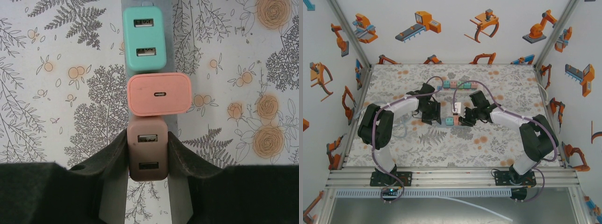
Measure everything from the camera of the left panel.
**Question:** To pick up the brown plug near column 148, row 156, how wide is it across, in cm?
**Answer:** ~2.5 cm.

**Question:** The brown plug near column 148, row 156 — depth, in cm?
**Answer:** ~11.9 cm.

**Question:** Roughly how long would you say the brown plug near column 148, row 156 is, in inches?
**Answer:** ~1.7 in.

